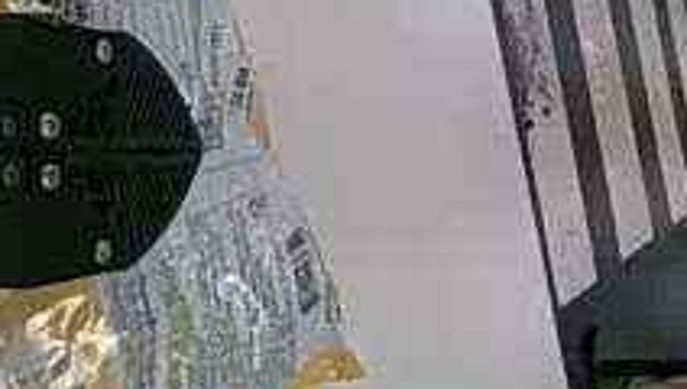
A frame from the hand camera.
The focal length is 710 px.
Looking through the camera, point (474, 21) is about 0.518 m away.
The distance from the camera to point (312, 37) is 0.375 m.
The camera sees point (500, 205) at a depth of 0.510 m.
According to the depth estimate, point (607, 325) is 2.719 m from the camera.
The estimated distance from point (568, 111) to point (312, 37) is 2.513 m.
